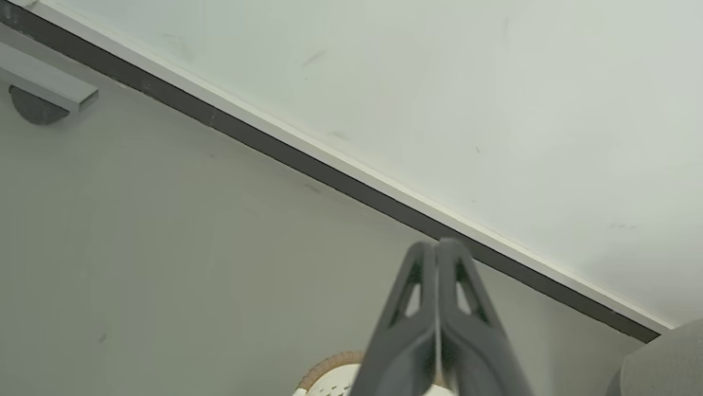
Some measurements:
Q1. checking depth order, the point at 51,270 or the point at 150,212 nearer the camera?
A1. the point at 51,270

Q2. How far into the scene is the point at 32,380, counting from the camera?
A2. 46.7 centimetres

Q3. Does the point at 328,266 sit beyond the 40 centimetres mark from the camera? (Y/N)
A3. Y

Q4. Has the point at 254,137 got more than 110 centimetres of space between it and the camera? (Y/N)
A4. N

